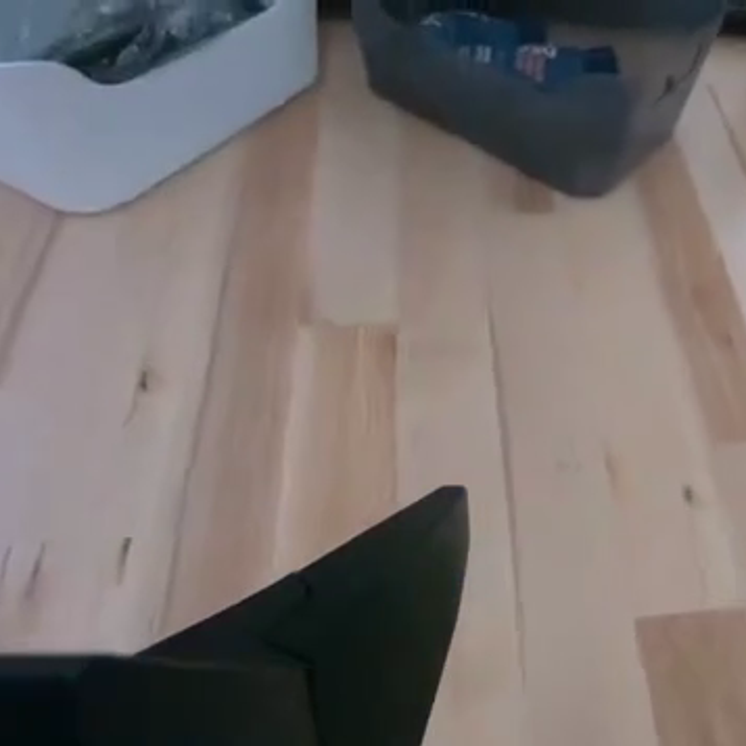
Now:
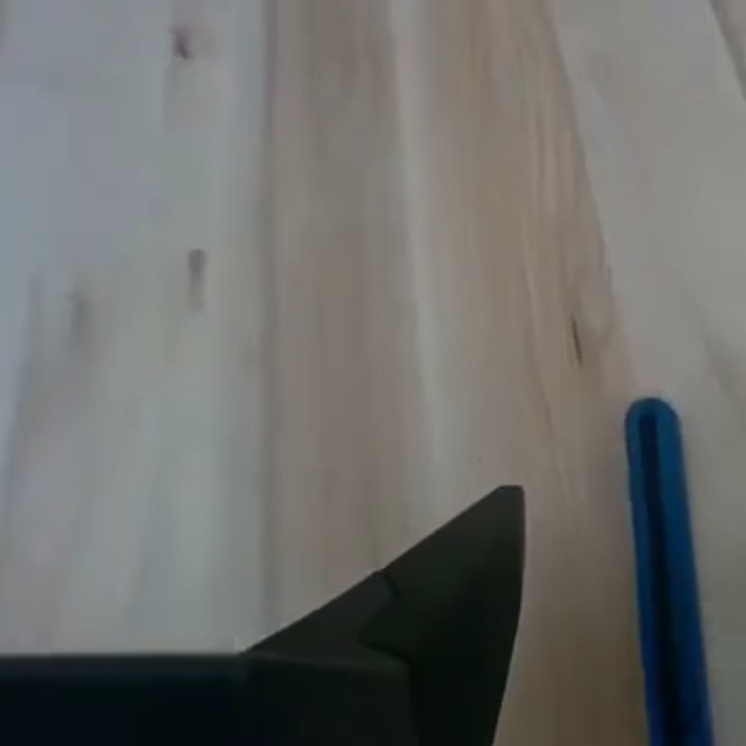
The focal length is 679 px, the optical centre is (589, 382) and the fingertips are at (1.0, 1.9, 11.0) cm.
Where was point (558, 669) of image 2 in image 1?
out of view
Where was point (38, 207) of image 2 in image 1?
[15, 493]
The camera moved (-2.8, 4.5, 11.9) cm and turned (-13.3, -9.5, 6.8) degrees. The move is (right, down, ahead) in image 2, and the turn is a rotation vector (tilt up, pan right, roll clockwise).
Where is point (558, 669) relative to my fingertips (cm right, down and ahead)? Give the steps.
Match in image 1: out of view, so can't triangulate
Depth by eye ≈ 12.3 cm
Right of the camera = (x − centre x) × depth ÷ focal length = (558 − 589) × 12.3 ÷ 679 = -0.6 cm
Down from the camera = (y − centre y) × depth ÷ focal length = (669 − 382) × 12.3 ÷ 679 = 5.2 cm
From the fingertips = (right, down, depth) − fingertips = (-0.6, 5.2, 12.3) − (1.0, 1.9, 11.0) = (-1.6, 3.3, 1.3) cm
Would closing now pinch that exact spot? no
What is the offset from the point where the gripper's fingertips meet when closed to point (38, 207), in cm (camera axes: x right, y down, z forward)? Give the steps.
Match in image 1: (15, 493)
Lens distortion: small
With the camera's turn undone = (15, 493) rotated by (13.3, 9.5, -6.8) degrees = (200, 383)
Parallax in y = 383 − 207 = 176 px
Pixels from centre = 383 − 382 = 1 px
Depth = (focal length × move down − pixels from centre × move ahead) ÷ parallax = (679 × 4.5 − 1 × 11.9) ÷ 176 = (3055.5 − 11.9) ÷ 176 = 3043.6 ÷ 176 = 17.3 cm
Right of the camera ≈ -14.3 cm
Down from the camera ≈ -4.5 cm
From the fingertips = (right, down, depth) − fingertips = (-14.3, -4.5, 17.3) − (1.0, 1.9, 11.0) = (-15.3, -6.4, 6.3) cm
Would closing now pinch that exact spot? no
